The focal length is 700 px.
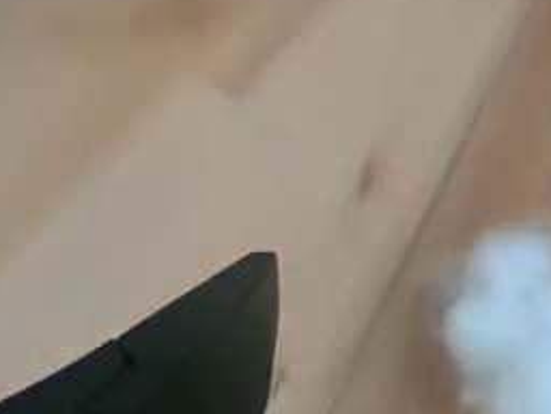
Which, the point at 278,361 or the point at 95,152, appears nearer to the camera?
the point at 278,361

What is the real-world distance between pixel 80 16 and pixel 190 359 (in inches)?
8.52

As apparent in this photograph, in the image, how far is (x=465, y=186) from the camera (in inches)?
10.08

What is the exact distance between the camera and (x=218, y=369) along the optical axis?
0.258 ft

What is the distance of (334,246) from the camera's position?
9.11 inches

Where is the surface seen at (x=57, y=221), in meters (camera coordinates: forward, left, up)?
(0.218, 0.064, -0.004)

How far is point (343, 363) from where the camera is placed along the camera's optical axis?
21.2 cm

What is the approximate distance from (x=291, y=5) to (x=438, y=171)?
0.09 meters

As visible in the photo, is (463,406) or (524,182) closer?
(463,406)

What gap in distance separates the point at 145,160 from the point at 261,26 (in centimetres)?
8.0

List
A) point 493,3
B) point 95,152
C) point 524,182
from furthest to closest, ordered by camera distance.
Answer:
1. point 493,3
2. point 524,182
3. point 95,152

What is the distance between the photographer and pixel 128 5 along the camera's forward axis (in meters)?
0.27

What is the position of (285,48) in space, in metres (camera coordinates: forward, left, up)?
(0.274, -0.004, 0.063)

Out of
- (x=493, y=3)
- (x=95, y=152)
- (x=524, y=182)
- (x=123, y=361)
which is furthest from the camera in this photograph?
(x=493, y=3)

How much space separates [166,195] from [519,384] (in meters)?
0.12

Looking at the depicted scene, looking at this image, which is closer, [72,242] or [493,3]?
[72,242]

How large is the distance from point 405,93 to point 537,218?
0.234ft

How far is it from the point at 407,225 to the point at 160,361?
18.0 cm

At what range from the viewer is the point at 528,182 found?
26.4 cm

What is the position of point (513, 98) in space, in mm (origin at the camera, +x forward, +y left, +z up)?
(286, -102, 47)

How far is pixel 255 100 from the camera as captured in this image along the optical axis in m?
0.26

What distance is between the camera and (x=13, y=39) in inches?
9.83

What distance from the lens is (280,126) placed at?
25.3 cm
